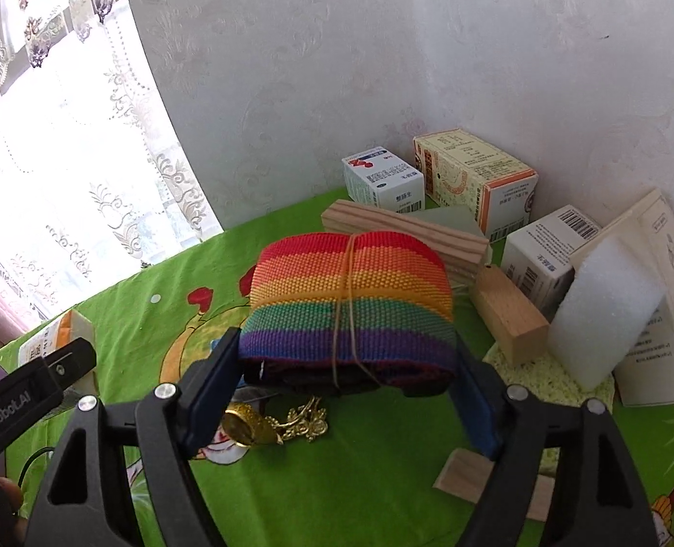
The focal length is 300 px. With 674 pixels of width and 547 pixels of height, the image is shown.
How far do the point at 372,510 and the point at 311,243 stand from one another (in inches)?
4.78

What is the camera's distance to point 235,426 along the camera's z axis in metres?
0.124

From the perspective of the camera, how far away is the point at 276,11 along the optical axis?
0.156 metres

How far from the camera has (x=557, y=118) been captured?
0.129 metres

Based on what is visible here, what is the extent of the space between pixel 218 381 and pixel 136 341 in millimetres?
170

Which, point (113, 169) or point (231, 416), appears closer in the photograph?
point (231, 416)

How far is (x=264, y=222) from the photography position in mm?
265

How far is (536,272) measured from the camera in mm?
130

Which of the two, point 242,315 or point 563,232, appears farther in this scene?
point 242,315

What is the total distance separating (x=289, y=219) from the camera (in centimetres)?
26.1

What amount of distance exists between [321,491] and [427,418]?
0.062 m

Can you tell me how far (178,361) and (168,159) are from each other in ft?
1.562

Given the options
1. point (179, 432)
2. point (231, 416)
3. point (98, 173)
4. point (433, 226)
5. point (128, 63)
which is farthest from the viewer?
point (98, 173)

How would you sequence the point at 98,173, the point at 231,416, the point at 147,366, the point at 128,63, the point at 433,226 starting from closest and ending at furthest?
1. the point at 231,416
2. the point at 433,226
3. the point at 147,366
4. the point at 128,63
5. the point at 98,173

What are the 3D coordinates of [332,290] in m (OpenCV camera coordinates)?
(-0.002, 0.005, 0.095)

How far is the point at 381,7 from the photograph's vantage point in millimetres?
172

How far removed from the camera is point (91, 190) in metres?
0.466

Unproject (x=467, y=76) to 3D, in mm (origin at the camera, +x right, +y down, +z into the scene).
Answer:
(105, -157, 184)

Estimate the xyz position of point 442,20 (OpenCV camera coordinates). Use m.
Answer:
(0.086, -0.204, 0.164)

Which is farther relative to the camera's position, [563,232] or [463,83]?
[463,83]

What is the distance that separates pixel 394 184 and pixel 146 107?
20.29 inches

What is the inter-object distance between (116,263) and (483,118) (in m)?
0.794

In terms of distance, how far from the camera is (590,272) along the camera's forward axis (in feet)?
0.268
